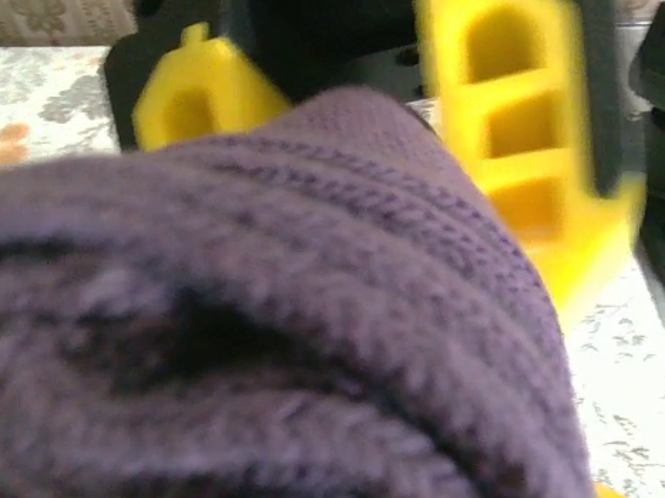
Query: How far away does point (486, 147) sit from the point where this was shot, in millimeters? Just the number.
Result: 76
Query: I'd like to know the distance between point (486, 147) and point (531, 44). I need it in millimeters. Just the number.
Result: 15
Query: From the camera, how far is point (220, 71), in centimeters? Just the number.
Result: 9
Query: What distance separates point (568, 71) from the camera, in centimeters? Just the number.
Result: 7
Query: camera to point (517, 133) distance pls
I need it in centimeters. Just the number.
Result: 8
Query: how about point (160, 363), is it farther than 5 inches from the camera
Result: no
